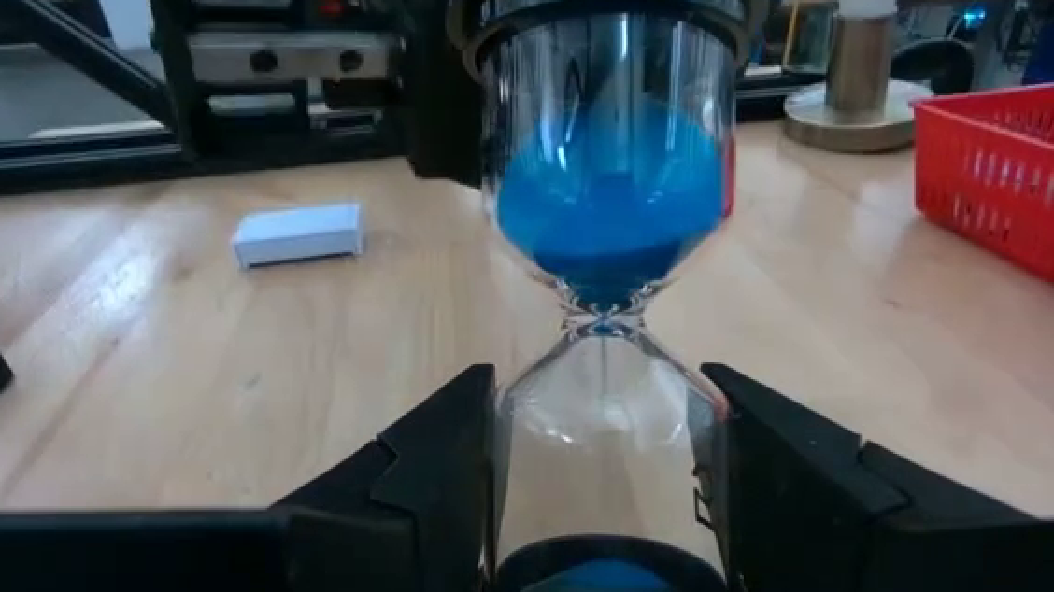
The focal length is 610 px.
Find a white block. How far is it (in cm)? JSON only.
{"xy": [316, 232], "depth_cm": 30.2}
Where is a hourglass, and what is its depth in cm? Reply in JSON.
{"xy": [602, 30], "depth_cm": 7.7}
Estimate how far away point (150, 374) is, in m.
0.233
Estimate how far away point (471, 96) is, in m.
0.152
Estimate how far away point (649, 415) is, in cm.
7.9
